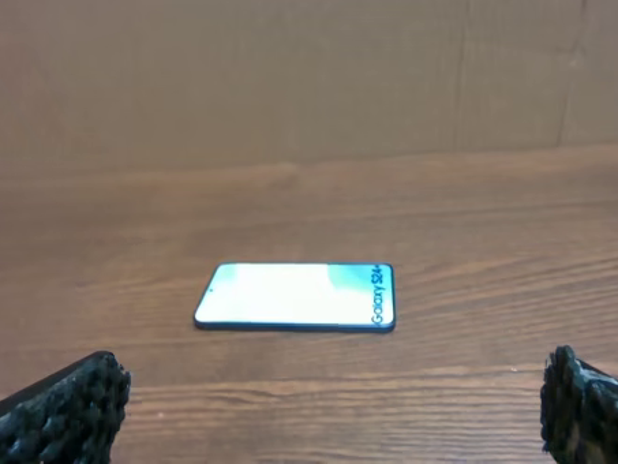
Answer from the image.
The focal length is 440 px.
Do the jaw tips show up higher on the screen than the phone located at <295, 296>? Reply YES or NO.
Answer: NO
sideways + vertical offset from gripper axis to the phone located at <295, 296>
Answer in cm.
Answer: left 3.6 centimetres and down 14.6 centimetres
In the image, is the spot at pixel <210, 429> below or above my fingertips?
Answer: below
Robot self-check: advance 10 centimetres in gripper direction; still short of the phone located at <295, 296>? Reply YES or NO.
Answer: YES
